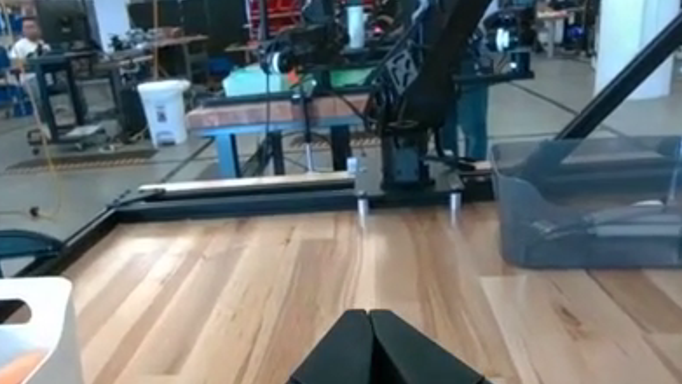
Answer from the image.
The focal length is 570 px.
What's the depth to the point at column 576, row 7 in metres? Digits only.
4.33
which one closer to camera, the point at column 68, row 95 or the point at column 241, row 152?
point at column 241, row 152
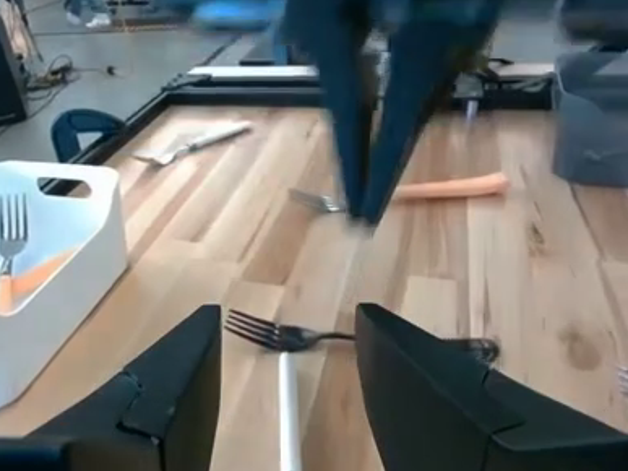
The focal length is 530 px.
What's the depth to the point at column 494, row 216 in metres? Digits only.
0.48
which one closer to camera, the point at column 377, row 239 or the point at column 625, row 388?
point at column 625, row 388
